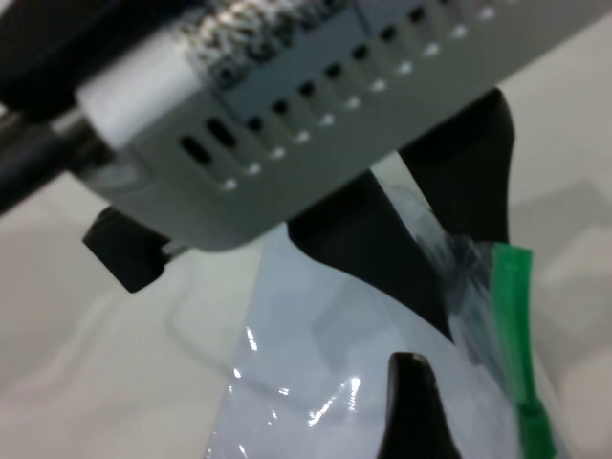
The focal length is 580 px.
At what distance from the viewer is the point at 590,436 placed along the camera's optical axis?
0.244 m

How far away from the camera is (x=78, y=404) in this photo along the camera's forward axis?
13.76 inches

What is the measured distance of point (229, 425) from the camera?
308 millimetres

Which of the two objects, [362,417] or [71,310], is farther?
[71,310]

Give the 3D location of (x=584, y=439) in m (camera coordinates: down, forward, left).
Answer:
(0.086, 0.245, -0.118)

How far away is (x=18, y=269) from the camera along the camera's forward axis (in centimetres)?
40.7

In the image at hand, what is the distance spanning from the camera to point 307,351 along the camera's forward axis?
0.304 meters

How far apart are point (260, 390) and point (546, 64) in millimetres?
230

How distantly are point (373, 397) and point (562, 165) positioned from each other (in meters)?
0.147

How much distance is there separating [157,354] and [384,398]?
5.44 inches

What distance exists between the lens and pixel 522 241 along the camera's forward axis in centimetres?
28.4

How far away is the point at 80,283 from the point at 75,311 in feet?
0.060

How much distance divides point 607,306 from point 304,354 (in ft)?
0.473

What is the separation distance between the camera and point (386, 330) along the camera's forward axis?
0.292 m

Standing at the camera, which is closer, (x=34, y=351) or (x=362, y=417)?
(x=362, y=417)

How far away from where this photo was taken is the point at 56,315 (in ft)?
1.247

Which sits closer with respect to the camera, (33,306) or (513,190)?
(513,190)

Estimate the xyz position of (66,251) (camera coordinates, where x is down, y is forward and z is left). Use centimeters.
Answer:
(1.1, 39.6, 15.8)

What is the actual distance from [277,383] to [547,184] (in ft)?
0.556

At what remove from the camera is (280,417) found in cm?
29.8

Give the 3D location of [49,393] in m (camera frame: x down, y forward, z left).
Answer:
(0.098, 0.361, 0.154)
